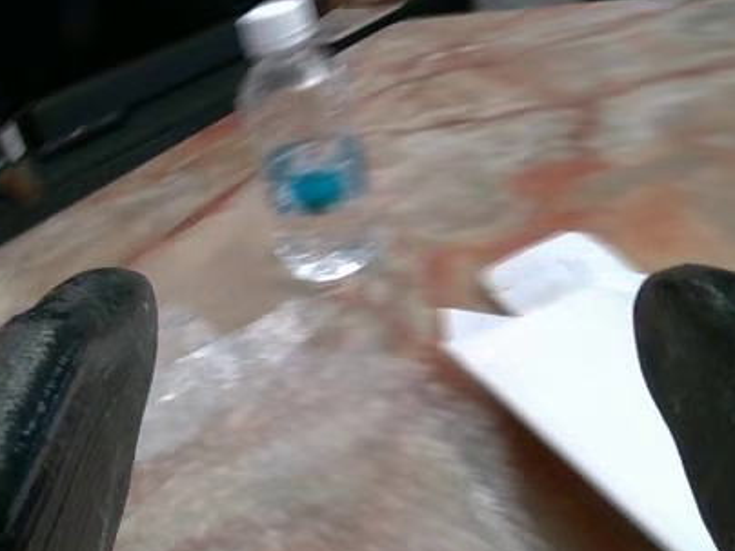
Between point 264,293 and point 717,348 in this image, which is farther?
point 264,293

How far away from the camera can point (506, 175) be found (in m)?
0.455

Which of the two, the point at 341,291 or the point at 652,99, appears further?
the point at 652,99

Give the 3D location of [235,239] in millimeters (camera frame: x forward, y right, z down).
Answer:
(453, -82, -22)

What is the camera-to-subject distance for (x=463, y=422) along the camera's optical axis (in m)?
0.263

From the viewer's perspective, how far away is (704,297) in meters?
0.090

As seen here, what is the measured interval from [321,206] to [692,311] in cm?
27.2

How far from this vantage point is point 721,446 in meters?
0.086

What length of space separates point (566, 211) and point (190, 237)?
23.0cm

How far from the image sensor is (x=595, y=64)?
60.6 cm

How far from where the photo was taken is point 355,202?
36.3 centimetres

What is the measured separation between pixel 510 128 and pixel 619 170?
0.107 meters

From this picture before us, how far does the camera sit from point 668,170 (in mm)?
422

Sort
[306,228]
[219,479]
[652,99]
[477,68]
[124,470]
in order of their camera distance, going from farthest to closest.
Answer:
[477,68], [652,99], [306,228], [219,479], [124,470]

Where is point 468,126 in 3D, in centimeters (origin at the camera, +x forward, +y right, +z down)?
(54.2, 6.9, -10.5)

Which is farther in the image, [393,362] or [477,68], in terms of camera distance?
[477,68]

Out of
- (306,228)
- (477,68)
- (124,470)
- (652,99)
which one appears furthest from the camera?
(477,68)

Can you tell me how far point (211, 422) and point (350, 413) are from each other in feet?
0.187

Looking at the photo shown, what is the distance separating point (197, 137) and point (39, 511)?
0.655 metres

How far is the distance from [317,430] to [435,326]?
78 mm

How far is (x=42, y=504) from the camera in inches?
2.25

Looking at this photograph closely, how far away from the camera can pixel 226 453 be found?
0.274 m

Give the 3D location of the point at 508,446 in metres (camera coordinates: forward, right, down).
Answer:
(0.250, 0.046, 0.057)
